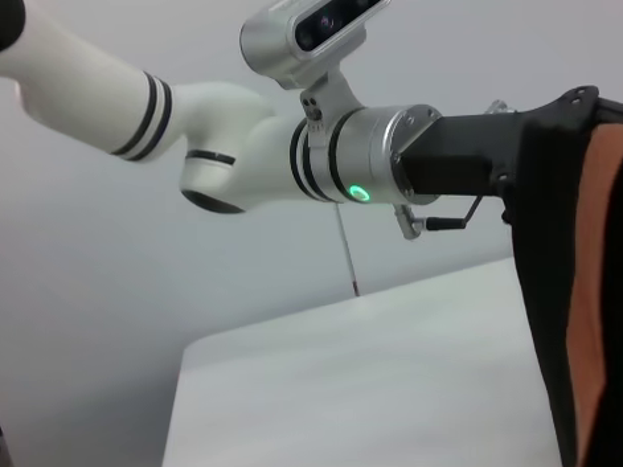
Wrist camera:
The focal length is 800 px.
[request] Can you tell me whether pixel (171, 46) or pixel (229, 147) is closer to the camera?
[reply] pixel (229, 147)
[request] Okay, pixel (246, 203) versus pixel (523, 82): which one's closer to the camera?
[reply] pixel (246, 203)
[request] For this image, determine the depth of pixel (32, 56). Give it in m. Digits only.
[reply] 0.466
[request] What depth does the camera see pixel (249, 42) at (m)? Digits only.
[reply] 0.457
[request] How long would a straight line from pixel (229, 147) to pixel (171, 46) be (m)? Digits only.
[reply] 0.263
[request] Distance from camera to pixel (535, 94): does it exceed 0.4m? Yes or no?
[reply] yes
